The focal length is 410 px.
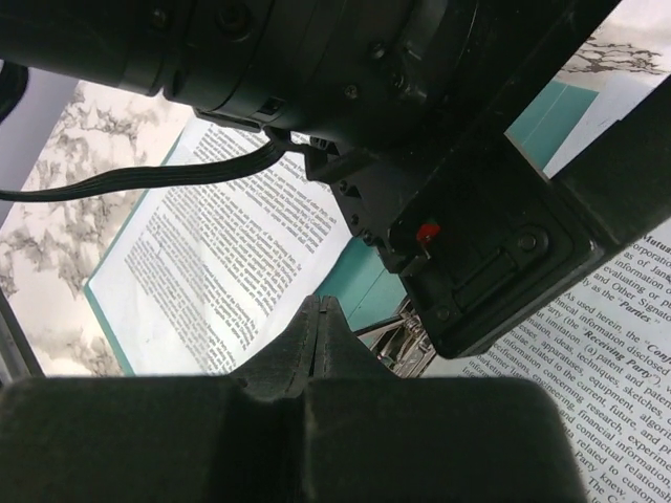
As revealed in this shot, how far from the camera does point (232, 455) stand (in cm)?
4.1

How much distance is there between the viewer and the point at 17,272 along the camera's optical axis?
1.465 ft

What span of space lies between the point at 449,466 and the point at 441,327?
85 mm

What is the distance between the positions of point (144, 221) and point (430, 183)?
31.0cm

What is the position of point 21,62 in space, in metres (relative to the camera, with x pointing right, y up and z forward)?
(-0.050, 0.030, 0.064)

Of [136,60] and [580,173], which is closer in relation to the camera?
[136,60]

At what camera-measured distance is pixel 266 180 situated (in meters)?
0.283

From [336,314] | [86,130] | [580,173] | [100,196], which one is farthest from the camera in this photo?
[86,130]

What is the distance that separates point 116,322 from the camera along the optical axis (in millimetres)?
330

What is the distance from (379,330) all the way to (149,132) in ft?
0.979

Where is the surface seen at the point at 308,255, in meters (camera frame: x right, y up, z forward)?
(-0.018, -0.001, 0.246)

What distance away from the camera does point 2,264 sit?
47.1 centimetres

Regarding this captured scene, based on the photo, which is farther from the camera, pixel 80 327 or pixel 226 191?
pixel 80 327

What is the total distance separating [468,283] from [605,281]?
3.84 inches

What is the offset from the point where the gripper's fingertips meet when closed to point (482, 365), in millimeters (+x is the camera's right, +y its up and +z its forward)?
(71, -30, 34)

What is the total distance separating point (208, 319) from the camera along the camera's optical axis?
27.8cm

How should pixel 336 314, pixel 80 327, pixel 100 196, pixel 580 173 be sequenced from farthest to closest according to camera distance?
1. pixel 100 196
2. pixel 80 327
3. pixel 336 314
4. pixel 580 173

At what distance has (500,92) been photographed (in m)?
0.080

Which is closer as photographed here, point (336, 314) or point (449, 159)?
point (449, 159)

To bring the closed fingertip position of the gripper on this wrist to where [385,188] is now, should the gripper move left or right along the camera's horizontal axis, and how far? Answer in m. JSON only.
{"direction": "right", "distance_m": 0.018}

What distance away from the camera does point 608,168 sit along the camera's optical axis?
86mm

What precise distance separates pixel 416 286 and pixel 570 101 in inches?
5.50

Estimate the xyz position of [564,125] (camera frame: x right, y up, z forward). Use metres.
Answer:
(0.107, 0.061, 0.192)

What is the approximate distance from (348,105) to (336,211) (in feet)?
0.530

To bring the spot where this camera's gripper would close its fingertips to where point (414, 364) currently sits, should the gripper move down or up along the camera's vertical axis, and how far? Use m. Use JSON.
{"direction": "down", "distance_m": 0.033}

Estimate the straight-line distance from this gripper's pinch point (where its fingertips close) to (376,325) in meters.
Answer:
0.069

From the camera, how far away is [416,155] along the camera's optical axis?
3.87 inches
